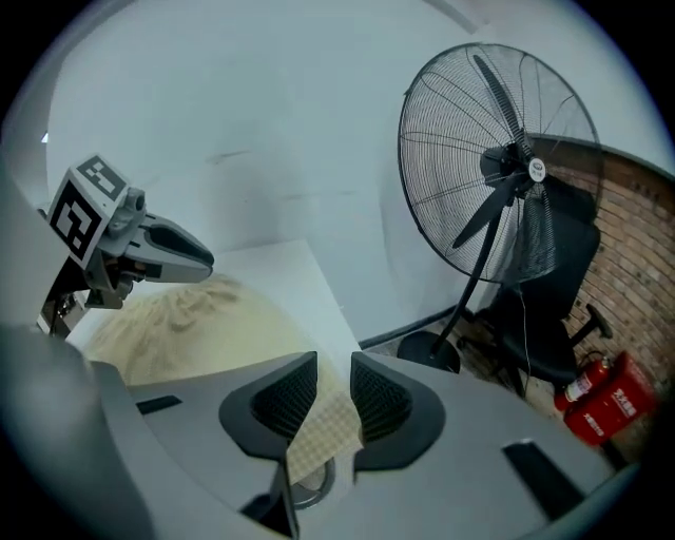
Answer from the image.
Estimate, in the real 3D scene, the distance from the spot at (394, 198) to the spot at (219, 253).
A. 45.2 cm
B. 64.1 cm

B

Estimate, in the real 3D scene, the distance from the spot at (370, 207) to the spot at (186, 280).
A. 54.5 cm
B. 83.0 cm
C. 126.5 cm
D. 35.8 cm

A

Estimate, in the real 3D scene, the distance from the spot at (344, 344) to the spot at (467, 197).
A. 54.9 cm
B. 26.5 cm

A

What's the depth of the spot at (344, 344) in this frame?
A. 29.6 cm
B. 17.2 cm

B

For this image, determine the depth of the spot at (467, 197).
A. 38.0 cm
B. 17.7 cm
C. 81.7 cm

A

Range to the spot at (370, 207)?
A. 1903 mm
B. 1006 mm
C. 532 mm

C

